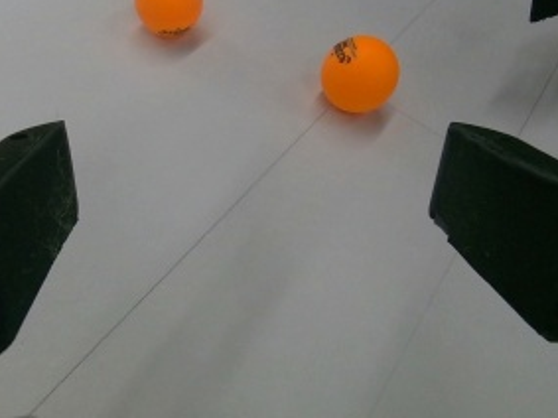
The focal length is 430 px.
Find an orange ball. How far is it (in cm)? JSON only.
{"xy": [361, 68], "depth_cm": 21.2}
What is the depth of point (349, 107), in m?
0.225
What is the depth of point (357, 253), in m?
0.192
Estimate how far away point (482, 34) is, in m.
0.298
